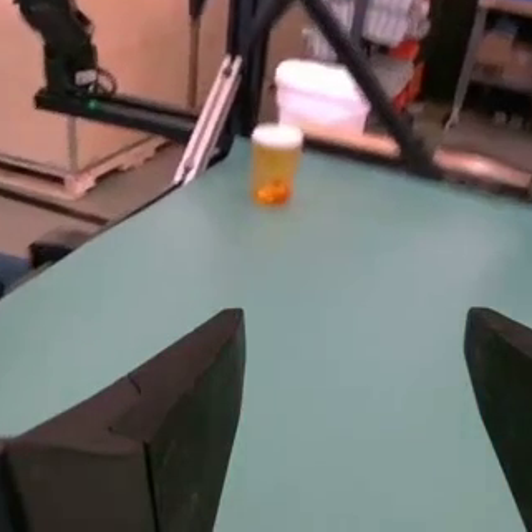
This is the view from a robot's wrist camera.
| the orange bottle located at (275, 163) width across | 0.041 m |
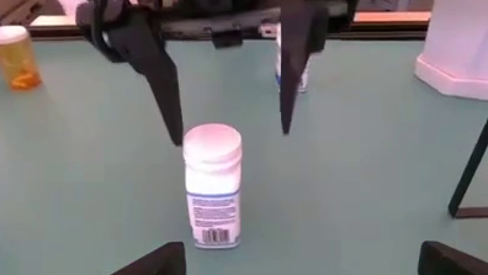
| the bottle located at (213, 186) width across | 0.037 m |
